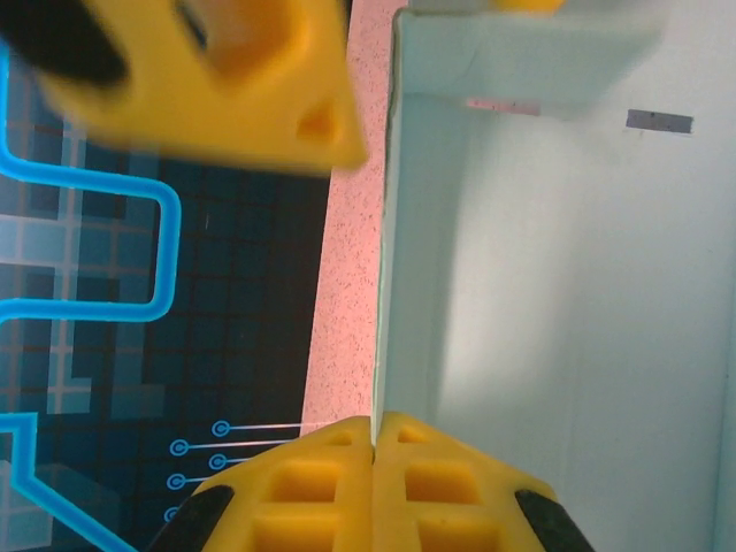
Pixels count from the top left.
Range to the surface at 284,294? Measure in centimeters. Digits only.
46.8

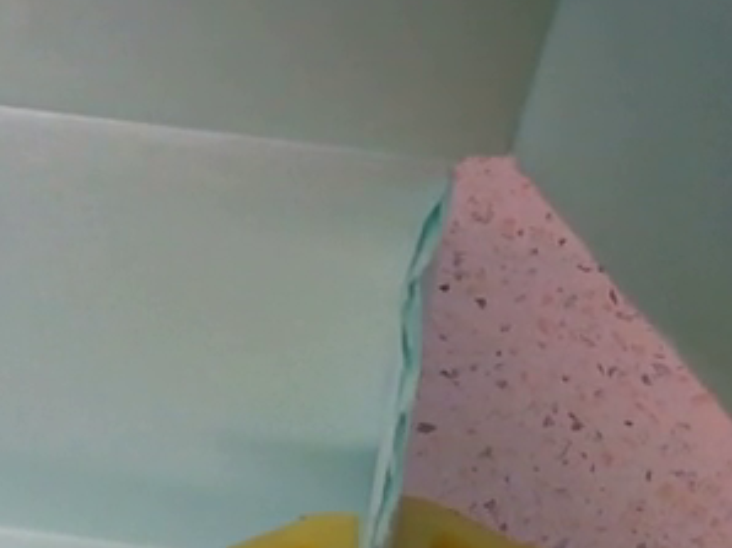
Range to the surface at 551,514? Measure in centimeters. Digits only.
19.1

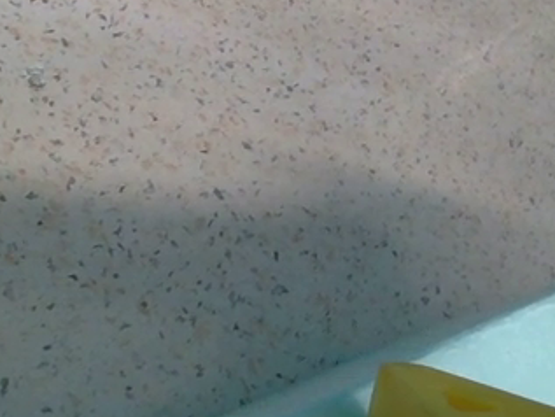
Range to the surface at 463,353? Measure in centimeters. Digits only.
12.0

